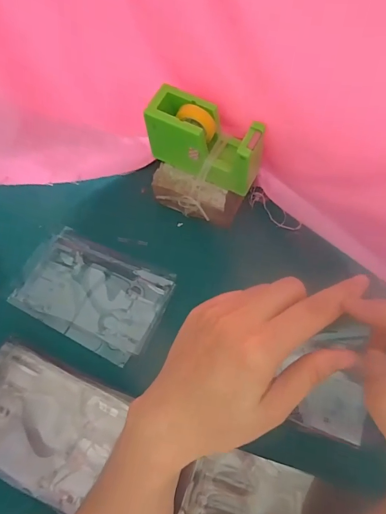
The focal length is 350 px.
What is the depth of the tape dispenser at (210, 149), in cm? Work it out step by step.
Edge pixels: (143, 113), (260, 162)
True size ≈ 14.6 cm
Size in pixels = √((260 - 143)² + (162 - 113)²) = 127 px
Distance from the camera = focal length × true size / size in pixels = 350 × 14.6 / 127 = 40.2 cm
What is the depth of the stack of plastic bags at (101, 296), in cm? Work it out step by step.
Edge pixels: (33, 256), (156, 326)
True size ≈ 17.3 cm
Size in pixels = √((156 - 33)² + (326 - 256)²) = 142 px
Distance from the camera = focal length × true size / size in pixels = 350 × 17.3 / 142 = 42.6 cm
